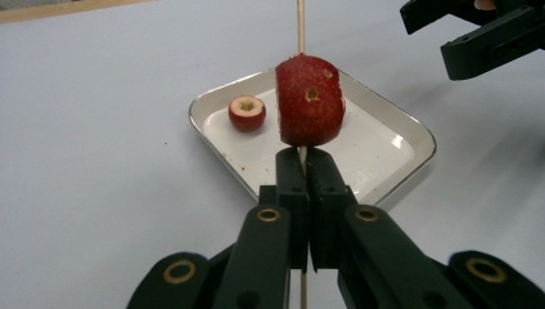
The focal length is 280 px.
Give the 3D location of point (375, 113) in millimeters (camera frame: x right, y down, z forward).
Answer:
(91, -36, 247)

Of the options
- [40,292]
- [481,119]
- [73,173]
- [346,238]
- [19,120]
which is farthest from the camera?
[481,119]

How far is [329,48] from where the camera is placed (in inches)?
13.20

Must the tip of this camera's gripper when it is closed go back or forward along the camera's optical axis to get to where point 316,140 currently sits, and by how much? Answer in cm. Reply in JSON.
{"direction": "back", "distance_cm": 3.1}

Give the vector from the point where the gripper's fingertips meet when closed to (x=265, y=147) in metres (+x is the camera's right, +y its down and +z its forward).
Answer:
(-0.015, -0.013, 0.099)

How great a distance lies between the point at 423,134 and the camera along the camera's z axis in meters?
0.220

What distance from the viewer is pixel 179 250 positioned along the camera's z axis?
0.158 metres

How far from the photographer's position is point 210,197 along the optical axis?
18.2 centimetres

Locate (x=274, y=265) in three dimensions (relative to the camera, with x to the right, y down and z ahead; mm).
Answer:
(0, 21, 54)

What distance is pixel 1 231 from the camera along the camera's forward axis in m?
0.156

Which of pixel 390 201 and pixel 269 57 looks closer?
pixel 390 201

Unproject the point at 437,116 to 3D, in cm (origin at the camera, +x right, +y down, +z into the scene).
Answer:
(15.7, -3.6, 26.4)

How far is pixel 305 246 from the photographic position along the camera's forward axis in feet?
0.253

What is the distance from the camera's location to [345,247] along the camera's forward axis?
70 mm

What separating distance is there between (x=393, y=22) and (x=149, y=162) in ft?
1.290

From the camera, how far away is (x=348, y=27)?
0.382m

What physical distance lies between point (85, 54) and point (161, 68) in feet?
0.269

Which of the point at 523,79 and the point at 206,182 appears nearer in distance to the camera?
the point at 206,182

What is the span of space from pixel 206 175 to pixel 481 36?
179 millimetres

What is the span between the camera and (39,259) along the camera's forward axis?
14.7 cm

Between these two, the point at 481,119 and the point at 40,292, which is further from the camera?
the point at 481,119

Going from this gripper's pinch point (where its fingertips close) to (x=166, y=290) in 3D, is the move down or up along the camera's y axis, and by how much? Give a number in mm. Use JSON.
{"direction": "down", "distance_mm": 17}

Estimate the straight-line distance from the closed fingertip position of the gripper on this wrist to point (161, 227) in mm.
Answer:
98

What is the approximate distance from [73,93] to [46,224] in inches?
5.11

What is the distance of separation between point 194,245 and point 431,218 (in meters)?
0.154

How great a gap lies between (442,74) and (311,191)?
317 millimetres

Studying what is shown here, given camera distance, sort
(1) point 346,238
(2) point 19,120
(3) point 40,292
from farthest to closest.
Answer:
1. (2) point 19,120
2. (3) point 40,292
3. (1) point 346,238
